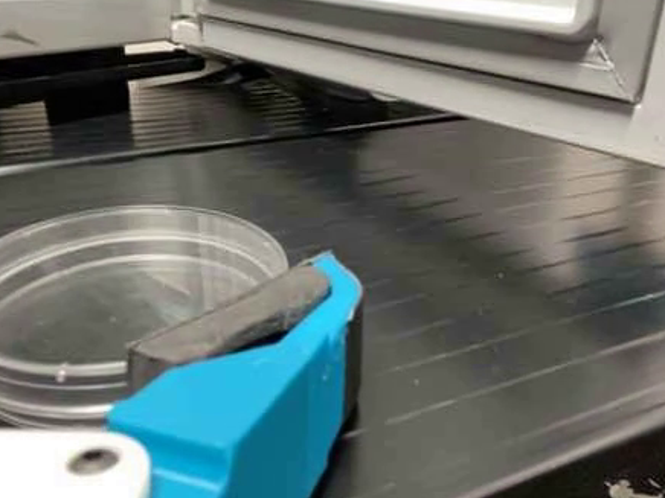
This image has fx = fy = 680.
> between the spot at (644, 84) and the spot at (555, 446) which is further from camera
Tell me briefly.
I'd go with the spot at (644, 84).
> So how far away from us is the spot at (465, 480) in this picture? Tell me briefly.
Looks like 16.2cm.
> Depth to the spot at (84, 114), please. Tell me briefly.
Roughly 42.2cm.
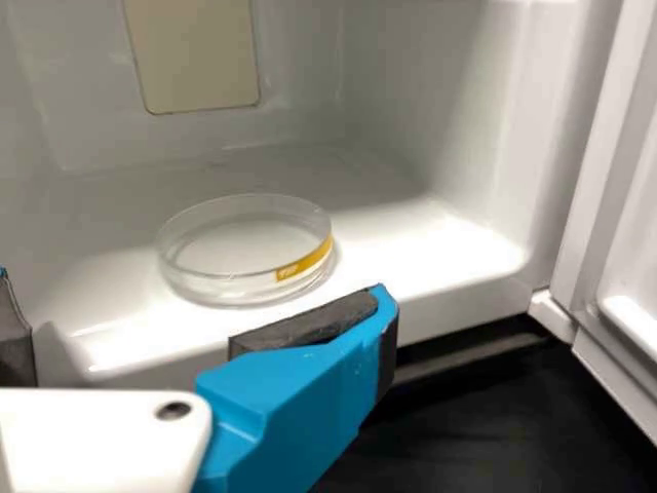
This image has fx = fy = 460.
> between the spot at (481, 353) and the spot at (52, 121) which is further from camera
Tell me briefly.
I'd go with the spot at (52, 121).
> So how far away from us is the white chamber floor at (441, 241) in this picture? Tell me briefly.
Looks like 29.9cm.
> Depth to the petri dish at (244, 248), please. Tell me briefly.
Roughly 30.3cm.
